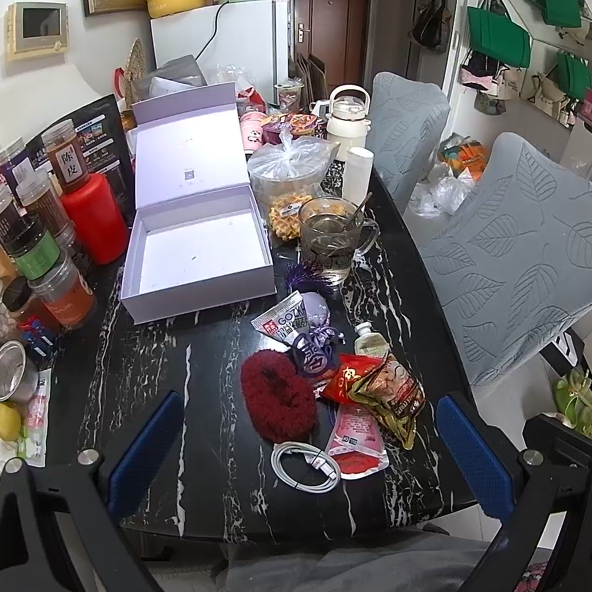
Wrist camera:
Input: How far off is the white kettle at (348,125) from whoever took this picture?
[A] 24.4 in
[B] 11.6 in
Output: [A] 24.4 in
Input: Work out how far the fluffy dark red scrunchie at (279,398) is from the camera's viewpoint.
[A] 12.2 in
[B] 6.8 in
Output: [A] 12.2 in
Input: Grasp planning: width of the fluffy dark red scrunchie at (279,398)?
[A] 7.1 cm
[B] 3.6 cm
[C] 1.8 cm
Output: [A] 7.1 cm
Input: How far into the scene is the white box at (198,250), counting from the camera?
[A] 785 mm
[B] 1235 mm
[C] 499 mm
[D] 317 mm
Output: [C] 499 mm
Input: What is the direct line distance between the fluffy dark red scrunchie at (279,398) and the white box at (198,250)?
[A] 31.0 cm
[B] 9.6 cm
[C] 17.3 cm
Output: [A] 31.0 cm
